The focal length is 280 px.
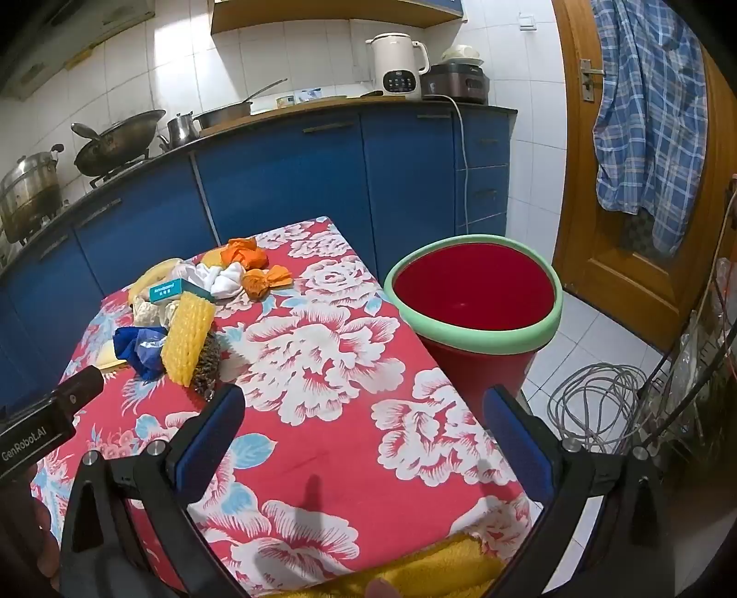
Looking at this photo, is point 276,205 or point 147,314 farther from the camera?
point 276,205

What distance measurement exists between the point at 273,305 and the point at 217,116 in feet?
2.588

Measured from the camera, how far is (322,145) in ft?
2.209

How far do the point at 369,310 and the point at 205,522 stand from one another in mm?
253

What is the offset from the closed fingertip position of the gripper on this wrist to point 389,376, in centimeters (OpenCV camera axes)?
(1.8, 2.2, 9.7)

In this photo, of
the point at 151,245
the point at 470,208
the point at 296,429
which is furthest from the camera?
the point at 470,208

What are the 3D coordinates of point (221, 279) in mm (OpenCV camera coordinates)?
(-195, -35, 347)

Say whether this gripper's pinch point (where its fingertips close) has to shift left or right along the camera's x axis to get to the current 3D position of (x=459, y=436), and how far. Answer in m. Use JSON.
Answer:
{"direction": "right", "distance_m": 0.064}

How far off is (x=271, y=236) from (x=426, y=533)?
0.535 meters

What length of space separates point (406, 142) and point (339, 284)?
2.227 feet

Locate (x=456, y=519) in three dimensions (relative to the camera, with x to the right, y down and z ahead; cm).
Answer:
(5.4, 12.9, 12.7)

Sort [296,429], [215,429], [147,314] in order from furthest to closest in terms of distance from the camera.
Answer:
[147,314], [296,429], [215,429]

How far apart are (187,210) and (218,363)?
53.2 cm

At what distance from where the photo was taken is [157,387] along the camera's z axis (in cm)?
23.5

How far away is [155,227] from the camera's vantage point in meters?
0.546

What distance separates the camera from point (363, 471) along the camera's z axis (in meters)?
0.163

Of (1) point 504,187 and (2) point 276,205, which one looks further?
(1) point 504,187

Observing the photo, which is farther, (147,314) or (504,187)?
(504,187)

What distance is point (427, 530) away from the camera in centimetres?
12.5

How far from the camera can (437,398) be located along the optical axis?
0.663ft

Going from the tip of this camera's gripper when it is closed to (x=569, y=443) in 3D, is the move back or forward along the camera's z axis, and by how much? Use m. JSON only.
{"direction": "back", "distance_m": 0.067}

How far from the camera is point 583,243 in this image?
0.906 m

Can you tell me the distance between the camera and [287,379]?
23.6cm

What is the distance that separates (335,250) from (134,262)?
56.8cm

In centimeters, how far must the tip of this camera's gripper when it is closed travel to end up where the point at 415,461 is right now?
8.2

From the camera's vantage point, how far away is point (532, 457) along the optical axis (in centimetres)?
6.6

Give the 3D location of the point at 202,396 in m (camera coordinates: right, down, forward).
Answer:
(-0.152, 0.085, 0.221)
